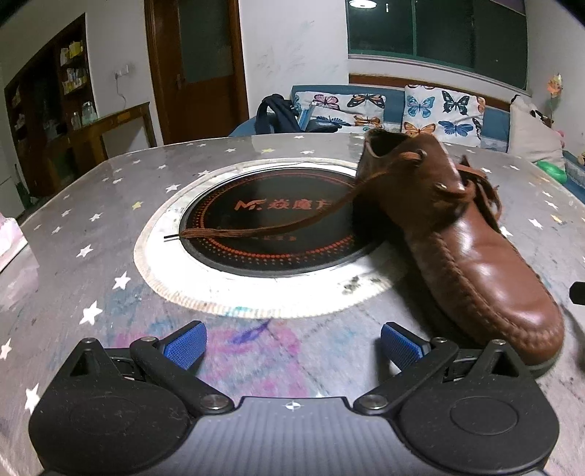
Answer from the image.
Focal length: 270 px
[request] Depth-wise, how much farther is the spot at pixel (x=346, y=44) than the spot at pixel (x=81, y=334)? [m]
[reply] Approx. 1.321 m.
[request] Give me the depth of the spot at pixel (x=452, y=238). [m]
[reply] Approx. 0.139 m.
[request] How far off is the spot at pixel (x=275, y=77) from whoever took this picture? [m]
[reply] Approx. 1.707 m.
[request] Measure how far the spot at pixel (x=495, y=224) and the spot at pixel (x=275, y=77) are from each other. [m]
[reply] Approx. 2.061 m.
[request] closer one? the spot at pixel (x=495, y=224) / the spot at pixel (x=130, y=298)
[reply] The spot at pixel (x=495, y=224).
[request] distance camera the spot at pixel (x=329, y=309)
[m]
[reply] Approx. 0.175 m.
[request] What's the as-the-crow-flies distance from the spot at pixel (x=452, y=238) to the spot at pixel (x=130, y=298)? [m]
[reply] Approx. 0.235 m.
